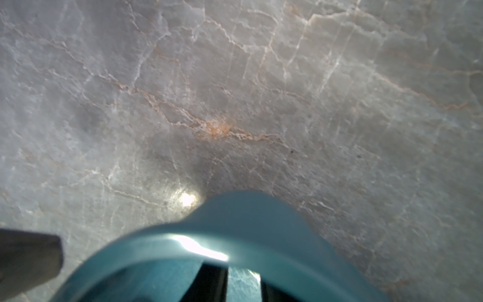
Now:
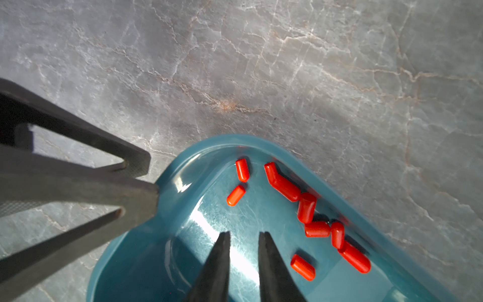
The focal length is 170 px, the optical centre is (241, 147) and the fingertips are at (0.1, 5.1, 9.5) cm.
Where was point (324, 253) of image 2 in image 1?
out of view
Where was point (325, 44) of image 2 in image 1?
[382, 25]
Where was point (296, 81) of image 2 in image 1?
[329, 91]
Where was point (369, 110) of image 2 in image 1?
[456, 142]
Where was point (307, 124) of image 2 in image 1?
[344, 163]
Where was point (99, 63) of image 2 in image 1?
[32, 62]
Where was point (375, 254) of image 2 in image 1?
out of view
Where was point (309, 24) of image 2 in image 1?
out of view
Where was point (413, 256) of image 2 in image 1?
out of view
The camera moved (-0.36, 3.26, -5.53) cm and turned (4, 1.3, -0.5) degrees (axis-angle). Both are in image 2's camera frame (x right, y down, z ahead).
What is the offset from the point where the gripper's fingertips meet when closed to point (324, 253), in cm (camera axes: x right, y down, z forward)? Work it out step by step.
Same point in image 1: out of view, so can't triangulate
Estimated depth ≈ 13.8 cm
Right of the camera ≈ 6.7 cm
Down from the camera ≈ 8.0 cm
Offset = (right, down, depth) - fingertips = (6.7, 8.0, 13.8) - (0.1, 5.1, 9.5) = (6.6, 2.9, 4.3) cm
Between the fingers? no
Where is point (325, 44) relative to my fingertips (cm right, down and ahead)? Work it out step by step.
Same point in image 1: (382, 25)
Lens distortion: small
Corrected for the turn = (382, 25) rotated by (-4, -1.3, 0.5) degrees = (370, 45)
Shift in x = 370 - 325 = 45 px
Pixels from centre = 370 - 241 = 129 px
Depth = (focal length * move right - pixels from centre * move ahead) / shift = (170 * (-0.36) - 129 * (-5.53)) / 45 = (-61.2 - (-713.37)) / 45 = 652.17 / 45 = 14.5 cm
Right of the camera ≈ 7.2 cm
Down from the camera ≈ -8.3 cm
Offset = (right, down, depth) - fingertips = (7.2, -8.3, 14.5) - (0.1, 5.1, 9.5) = (7.1, -13.4, 5.0) cm
Between the fingers? no
